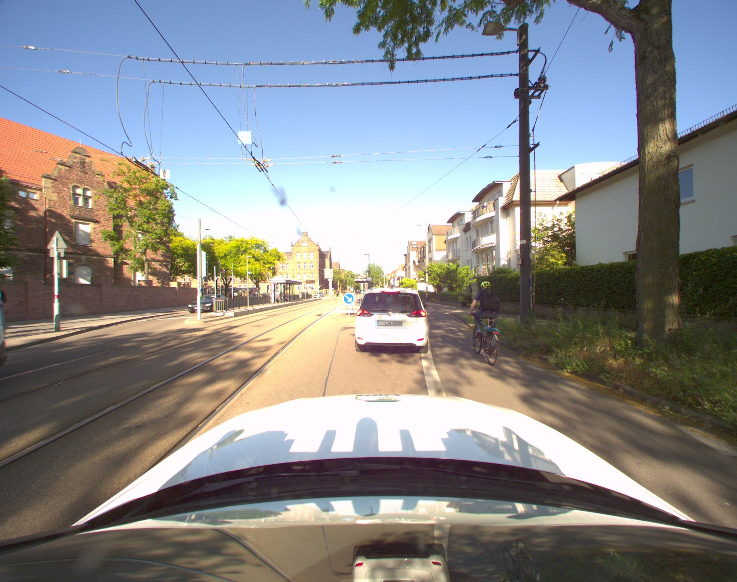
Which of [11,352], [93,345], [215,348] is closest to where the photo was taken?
[11,352]

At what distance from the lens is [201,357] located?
671cm

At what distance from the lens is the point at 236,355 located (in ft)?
22.3

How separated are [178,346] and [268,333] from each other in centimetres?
283

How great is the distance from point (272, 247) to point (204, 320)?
45.7 meters

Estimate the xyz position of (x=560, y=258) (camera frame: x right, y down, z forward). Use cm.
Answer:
(1164, -190, 1716)

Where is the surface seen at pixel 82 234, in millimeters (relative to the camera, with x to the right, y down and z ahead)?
(-32483, -6065, 30792)

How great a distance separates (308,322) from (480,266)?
64.7 feet

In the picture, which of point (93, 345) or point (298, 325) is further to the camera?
point (298, 325)

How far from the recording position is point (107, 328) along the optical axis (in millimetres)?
12866

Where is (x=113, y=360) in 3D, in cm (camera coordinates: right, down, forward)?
(-616, 167, 654)

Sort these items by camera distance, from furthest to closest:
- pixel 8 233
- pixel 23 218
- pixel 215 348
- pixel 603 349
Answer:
pixel 23 218 → pixel 8 233 → pixel 215 348 → pixel 603 349

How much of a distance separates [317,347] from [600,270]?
385 inches

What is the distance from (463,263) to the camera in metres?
34.3

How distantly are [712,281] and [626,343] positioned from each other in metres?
4.25

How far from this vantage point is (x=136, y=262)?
31078 mm

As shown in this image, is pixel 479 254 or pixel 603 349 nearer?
pixel 603 349

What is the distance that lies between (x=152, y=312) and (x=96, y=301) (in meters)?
3.31

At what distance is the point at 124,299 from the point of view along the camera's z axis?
22.2 m

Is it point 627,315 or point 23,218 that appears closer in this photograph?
point 627,315

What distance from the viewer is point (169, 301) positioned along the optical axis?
93.3 feet

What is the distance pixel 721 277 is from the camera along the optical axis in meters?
6.36

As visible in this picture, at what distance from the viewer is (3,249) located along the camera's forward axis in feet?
53.9
